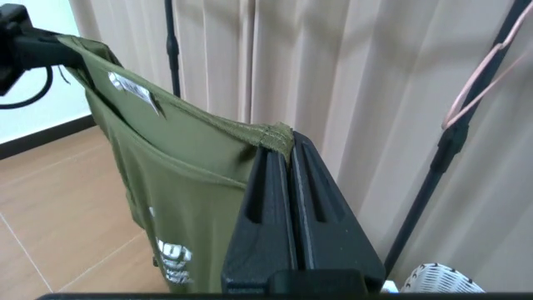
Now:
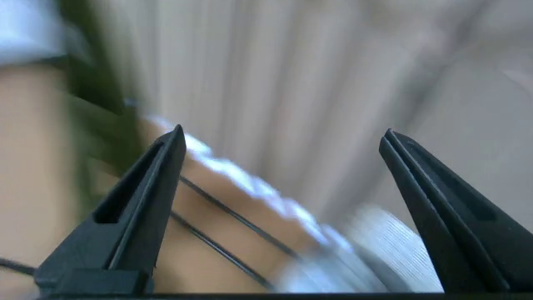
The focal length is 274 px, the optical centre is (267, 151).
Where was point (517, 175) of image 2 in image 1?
out of view
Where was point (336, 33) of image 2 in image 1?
[357, 78]
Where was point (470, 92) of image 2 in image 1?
[511, 123]
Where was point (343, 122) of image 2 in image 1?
[375, 163]
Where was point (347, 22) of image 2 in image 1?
[366, 68]
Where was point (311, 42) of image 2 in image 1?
[332, 89]
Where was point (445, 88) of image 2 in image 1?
[482, 122]
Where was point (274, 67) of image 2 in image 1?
[298, 115]
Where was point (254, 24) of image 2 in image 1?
[275, 78]
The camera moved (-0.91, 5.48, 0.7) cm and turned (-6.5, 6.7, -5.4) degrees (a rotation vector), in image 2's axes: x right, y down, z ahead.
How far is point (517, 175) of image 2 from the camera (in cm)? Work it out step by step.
Same point in image 1: out of view, so can't triangulate
Estimated depth ≈ 70.9 cm
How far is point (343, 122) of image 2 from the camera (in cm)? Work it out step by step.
Same point in image 1: (375, 163)
Lens distortion: small
With the camera's turn undone = (375, 163) rotated by (6.5, -6.7, 5.4) degrees = (339, 140)
Disparity in y = 140 - 122 = 18 px
Pixels from centre = 140 - 151 = -11 px
Depth = (focal length × move down - pixels from centre × move ahead) / disparity = (274 × 5.48 - (-11) × 0.7) / 18 = (1501.52 - (-7.7)) / 18 = 1509.22 / 18 = 83.8 cm
